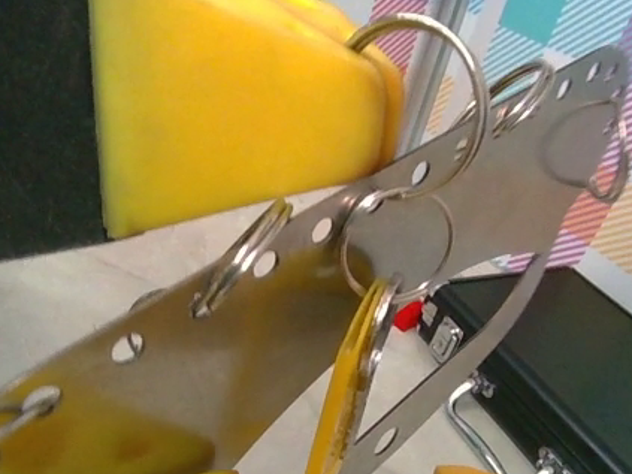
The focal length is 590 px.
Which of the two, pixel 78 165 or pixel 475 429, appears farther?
pixel 475 429

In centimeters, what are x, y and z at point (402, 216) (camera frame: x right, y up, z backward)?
(1.4, 0.3, -9.5)

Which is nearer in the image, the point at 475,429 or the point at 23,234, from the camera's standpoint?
the point at 23,234

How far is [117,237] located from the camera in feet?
0.26

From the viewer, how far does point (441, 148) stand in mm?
94

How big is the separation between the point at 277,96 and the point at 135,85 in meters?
0.02

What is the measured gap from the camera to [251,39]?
0.239 ft

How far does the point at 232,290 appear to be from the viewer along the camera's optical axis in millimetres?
84

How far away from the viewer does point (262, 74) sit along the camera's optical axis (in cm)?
7.4

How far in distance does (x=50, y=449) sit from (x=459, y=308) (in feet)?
1.56

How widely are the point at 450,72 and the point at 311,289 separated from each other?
823 mm

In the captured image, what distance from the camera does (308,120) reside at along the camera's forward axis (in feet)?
0.25

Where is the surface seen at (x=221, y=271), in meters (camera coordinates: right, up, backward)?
(-0.013, -0.005, -0.082)

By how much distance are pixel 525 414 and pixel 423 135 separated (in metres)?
0.54

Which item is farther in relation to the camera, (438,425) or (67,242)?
(438,425)

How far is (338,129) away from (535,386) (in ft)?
1.41

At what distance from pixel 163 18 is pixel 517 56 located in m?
0.77

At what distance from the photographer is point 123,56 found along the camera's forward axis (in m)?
0.07

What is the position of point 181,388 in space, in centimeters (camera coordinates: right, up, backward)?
(-1.9, -2.2, -8.4)

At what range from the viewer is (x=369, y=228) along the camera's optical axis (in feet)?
0.30

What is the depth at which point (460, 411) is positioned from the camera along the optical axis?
19.49 inches
